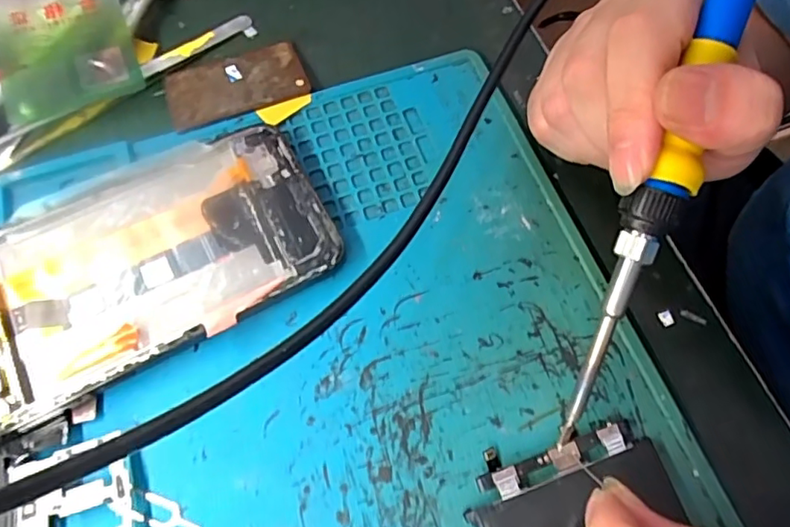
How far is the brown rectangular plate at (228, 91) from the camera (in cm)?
25.5
